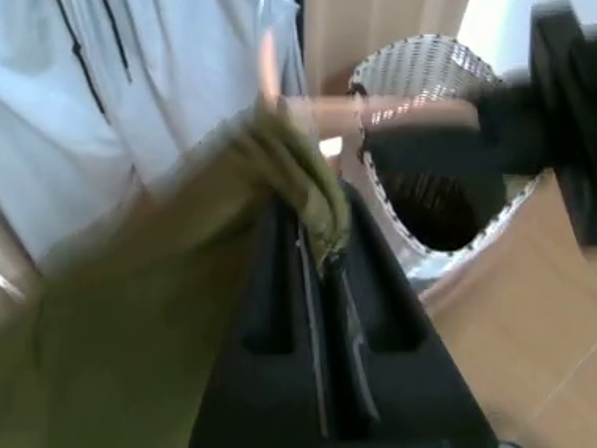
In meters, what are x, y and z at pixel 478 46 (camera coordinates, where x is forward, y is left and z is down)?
(1.579, -0.539, -0.541)

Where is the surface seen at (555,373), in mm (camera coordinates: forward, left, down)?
(1170, -566, 331)

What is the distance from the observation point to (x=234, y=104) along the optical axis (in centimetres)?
57.9

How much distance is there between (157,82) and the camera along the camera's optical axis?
569 millimetres

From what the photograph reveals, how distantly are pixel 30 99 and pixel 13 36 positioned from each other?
0.274ft

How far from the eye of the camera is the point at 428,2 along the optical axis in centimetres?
131.9

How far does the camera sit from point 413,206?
1.34 m

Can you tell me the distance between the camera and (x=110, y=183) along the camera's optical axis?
76.0cm

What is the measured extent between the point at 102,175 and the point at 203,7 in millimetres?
343

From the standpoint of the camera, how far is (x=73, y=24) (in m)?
0.52

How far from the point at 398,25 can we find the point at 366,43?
124 millimetres

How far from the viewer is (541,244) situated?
1.37 meters

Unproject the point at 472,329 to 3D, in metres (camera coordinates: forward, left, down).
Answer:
(1.225, -0.400, 0.245)

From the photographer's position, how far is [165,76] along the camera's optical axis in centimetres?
55.9

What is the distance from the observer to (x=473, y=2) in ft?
5.00

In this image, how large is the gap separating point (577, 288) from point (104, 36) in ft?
4.00

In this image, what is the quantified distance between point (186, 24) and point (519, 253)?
1.12 m

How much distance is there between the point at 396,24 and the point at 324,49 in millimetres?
266
